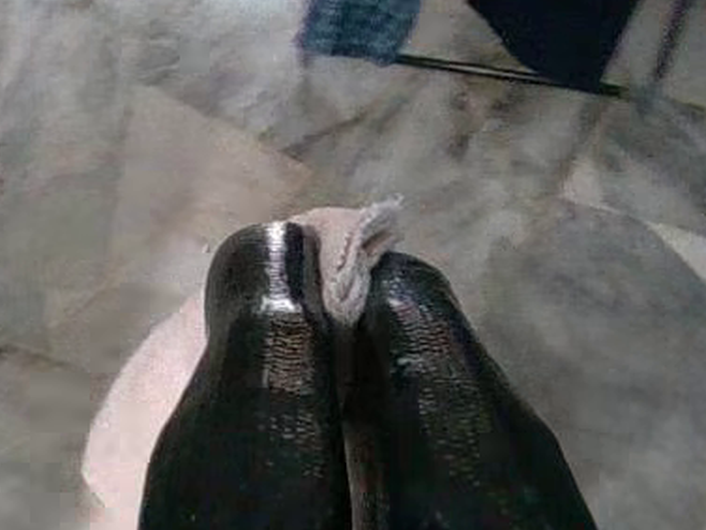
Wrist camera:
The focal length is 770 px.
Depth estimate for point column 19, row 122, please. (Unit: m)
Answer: 1.065 metres
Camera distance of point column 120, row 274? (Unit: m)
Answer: 0.933 metres
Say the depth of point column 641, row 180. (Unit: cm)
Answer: 116.1 centimetres
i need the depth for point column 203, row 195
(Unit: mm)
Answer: 1026 millimetres
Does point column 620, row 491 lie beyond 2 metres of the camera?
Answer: no
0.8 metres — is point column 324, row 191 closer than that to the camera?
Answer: no
